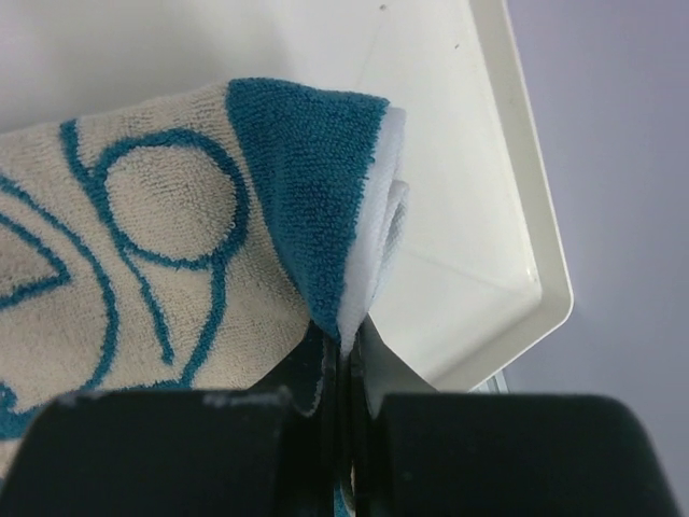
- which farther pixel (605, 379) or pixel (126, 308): pixel (605, 379)
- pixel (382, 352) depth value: 3.9 inches
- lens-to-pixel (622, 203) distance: 9.0 inches
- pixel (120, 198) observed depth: 5.5 inches
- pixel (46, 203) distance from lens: 5.4 inches
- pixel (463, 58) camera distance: 9.1 inches
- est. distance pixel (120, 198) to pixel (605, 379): 12.6 inches
